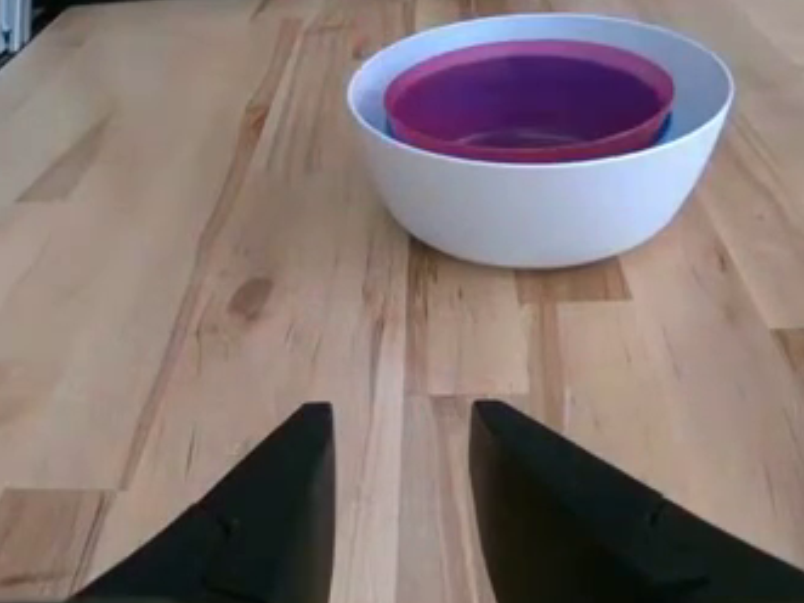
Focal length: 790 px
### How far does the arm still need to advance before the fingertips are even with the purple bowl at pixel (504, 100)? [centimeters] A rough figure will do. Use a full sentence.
The forward offset of the purple bowl at pixel (504, 100) from the gripper's fingertips along the gripper's axis is 30 cm.

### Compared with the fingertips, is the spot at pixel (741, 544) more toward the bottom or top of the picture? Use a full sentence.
The spot at pixel (741, 544) is nearer the bottom of the picture than the fingertips.

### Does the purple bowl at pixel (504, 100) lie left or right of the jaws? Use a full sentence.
For alignment with the purple bowl at pixel (504, 100), the direction of travel is right.

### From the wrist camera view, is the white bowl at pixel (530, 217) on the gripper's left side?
no

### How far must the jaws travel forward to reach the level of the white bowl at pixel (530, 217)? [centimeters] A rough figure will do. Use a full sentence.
For the fingertips to be even with the white bowl at pixel (530, 217), the arm must advance 19 cm.

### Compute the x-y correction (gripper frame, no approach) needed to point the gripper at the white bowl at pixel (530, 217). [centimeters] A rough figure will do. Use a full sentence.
The alignment correction needed for the white bowl at pixel (530, 217) in the gripper frame is 6 cm right and 2 cm down.

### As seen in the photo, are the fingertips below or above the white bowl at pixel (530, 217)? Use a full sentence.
The fingertips appear below the white bowl at pixel (530, 217) in the photo.

